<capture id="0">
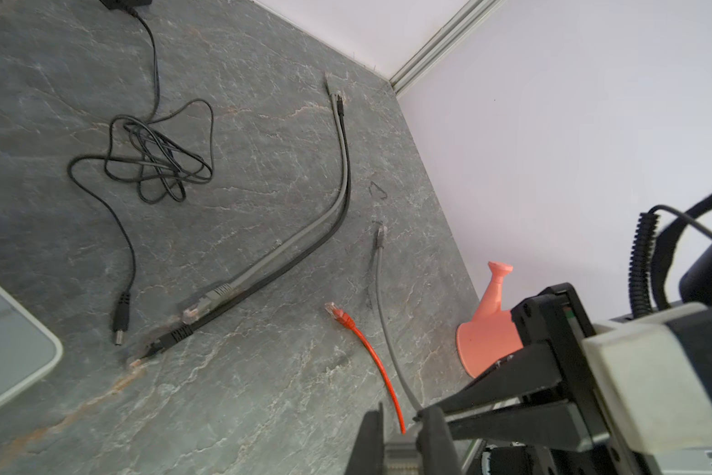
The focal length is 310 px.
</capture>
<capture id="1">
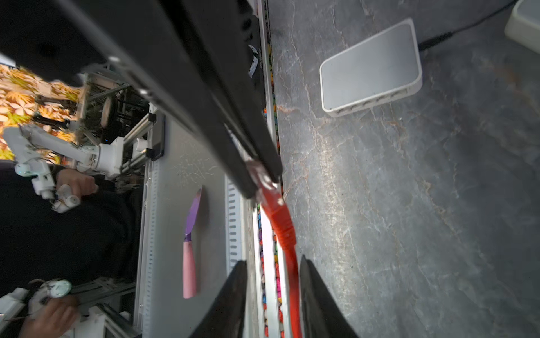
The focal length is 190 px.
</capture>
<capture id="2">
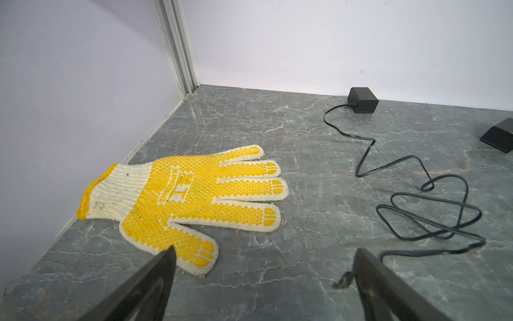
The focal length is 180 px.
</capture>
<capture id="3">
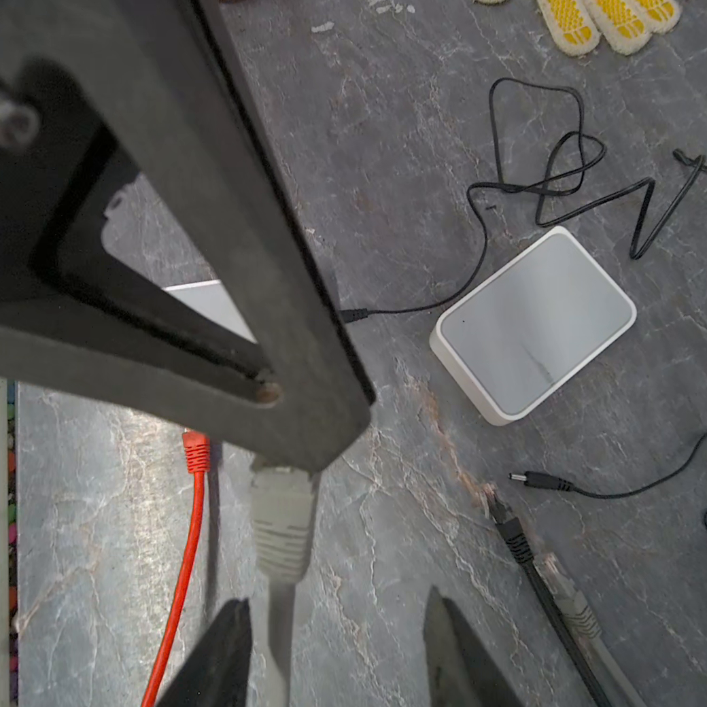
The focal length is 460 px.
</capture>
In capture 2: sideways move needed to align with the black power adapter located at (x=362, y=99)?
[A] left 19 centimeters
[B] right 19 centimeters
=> [B]
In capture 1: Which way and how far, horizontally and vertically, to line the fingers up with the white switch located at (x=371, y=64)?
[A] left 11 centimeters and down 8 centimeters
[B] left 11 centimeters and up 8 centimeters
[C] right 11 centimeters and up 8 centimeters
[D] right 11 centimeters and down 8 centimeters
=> [C]
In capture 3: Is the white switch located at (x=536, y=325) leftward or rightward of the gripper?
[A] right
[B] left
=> [A]
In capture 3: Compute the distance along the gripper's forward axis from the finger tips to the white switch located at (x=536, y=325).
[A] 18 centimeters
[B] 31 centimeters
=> [A]
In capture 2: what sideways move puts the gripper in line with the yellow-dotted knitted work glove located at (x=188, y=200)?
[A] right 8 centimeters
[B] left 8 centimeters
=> [B]
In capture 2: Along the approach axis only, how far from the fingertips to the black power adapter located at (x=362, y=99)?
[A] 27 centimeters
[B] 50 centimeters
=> [A]
